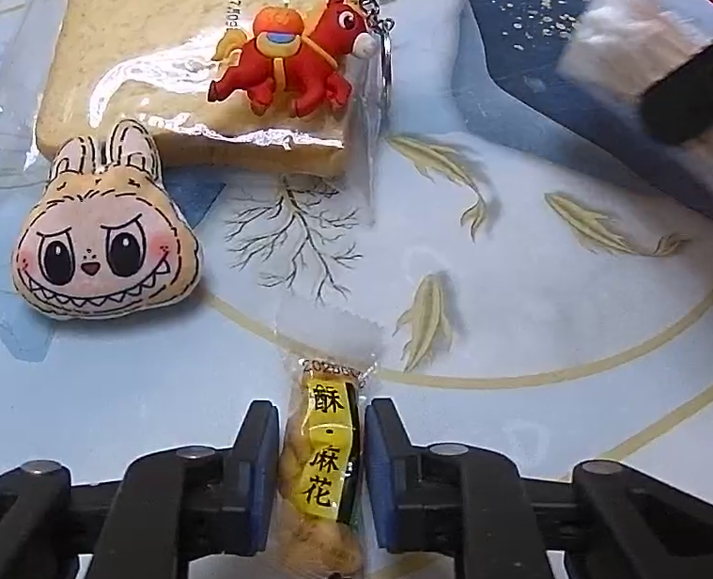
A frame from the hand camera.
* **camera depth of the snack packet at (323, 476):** 0.139 m
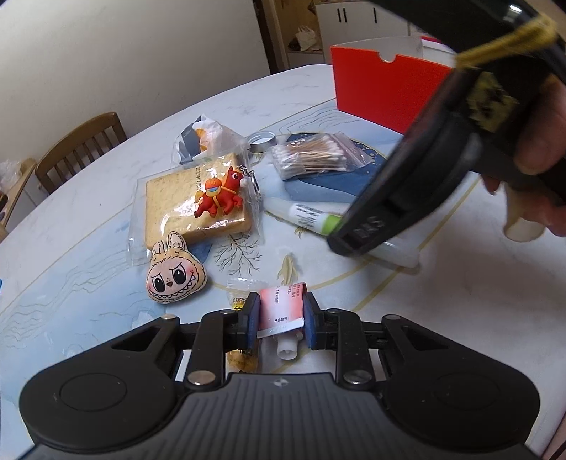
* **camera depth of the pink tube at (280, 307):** 0.144 m
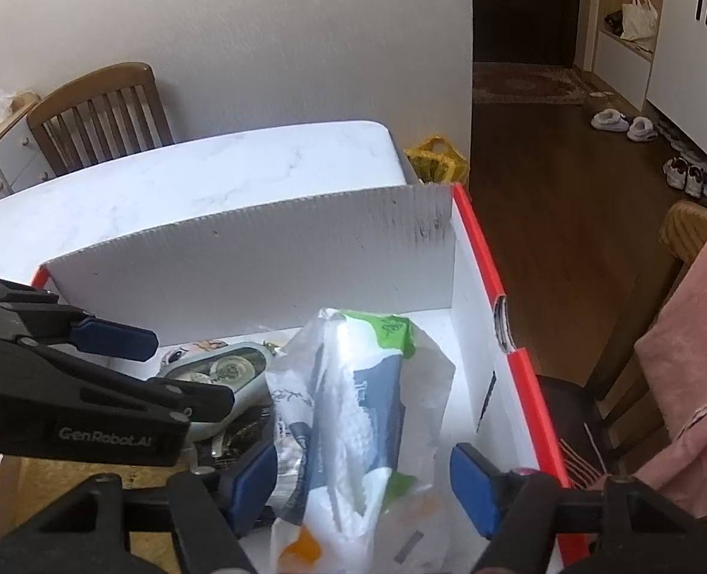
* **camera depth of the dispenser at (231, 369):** 0.253 m
